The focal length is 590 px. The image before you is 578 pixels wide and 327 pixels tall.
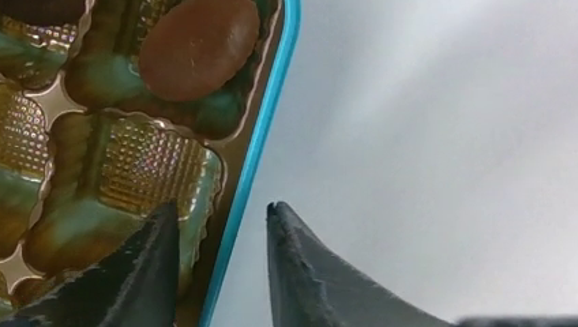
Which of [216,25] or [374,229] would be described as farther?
[374,229]

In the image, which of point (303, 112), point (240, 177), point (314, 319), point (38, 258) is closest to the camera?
point (314, 319)

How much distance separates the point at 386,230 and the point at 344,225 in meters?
0.014

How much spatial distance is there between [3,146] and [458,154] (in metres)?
0.139

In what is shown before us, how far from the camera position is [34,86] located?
0.496ft

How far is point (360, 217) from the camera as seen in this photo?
194mm

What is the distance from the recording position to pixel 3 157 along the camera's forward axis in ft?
0.545

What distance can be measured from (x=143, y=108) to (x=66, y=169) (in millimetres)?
30

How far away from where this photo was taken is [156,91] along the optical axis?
0.150 m

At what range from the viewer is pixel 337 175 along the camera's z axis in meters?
0.191

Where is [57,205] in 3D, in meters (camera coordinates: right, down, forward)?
(-0.066, 0.012, 0.164)

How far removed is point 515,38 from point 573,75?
0.071 ft

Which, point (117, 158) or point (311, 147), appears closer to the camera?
point (117, 158)

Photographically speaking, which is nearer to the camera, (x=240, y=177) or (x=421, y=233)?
(x=240, y=177)

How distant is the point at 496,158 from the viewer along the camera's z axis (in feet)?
0.635

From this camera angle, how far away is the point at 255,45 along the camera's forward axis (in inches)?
5.86

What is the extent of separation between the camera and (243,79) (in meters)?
0.154

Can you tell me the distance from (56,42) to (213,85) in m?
0.047

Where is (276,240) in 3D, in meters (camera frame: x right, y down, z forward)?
(-0.003, 0.015, 0.116)

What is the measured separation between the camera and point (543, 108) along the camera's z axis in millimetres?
191

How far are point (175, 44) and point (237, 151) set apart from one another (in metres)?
0.037

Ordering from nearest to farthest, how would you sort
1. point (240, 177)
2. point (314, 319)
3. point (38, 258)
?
point (314, 319)
point (240, 177)
point (38, 258)

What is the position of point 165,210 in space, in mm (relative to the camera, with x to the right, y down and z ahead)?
(-28, 11, 133)
